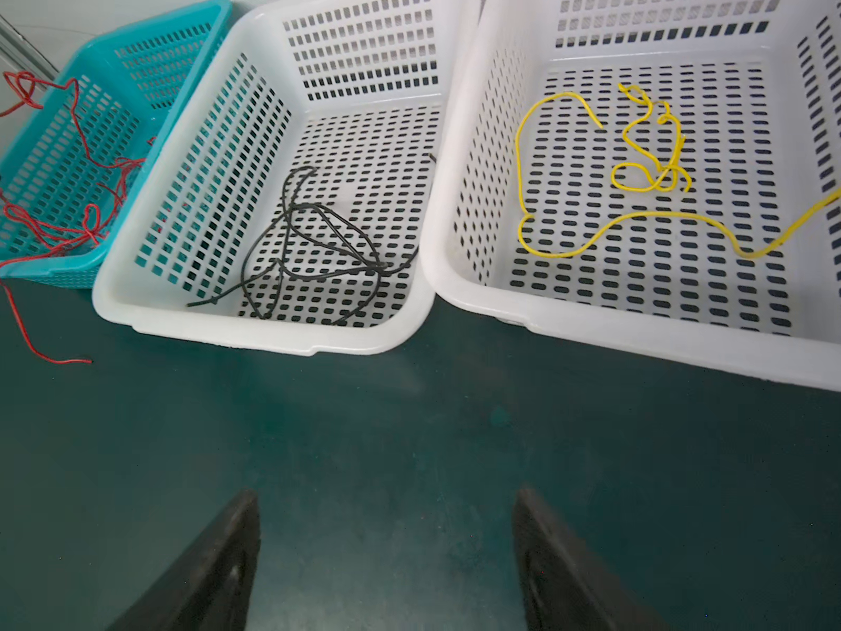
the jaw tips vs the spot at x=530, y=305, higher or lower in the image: lower
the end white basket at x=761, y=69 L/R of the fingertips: right
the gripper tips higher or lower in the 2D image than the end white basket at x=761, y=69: lower
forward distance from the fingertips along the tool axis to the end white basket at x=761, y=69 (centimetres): 29
